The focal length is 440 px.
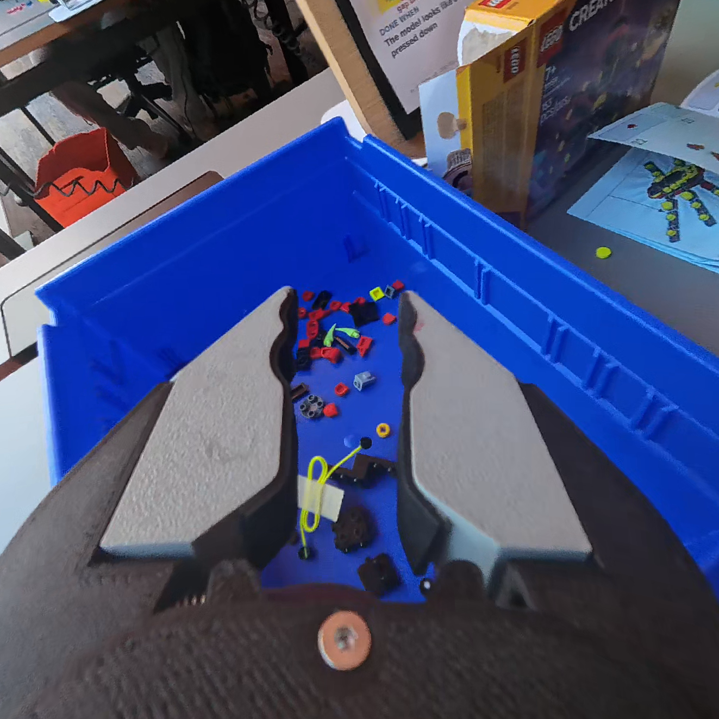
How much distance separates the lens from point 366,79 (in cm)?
26.9

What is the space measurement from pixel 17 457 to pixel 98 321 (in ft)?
0.437

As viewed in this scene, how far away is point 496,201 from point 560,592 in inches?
10.20

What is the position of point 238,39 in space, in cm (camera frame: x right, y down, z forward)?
(-53.2, -141.3, 182.0)

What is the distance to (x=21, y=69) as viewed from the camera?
4.110ft

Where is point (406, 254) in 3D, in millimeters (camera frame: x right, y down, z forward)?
(30, -70, 281)

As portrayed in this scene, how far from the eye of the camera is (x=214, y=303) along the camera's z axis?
0.307 meters

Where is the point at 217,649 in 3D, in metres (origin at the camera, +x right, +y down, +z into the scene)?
(-0.016, 0.032, 0.051)

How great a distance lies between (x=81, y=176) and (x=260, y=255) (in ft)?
5.447

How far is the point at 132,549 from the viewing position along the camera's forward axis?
0.064m

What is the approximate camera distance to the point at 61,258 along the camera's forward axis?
0.447 meters

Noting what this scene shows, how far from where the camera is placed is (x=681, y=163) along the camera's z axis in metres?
0.305

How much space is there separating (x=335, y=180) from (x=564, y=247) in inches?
6.51

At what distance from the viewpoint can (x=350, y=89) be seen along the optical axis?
0.267 metres

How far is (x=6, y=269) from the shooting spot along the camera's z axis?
1.508 ft

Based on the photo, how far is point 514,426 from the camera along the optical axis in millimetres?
84
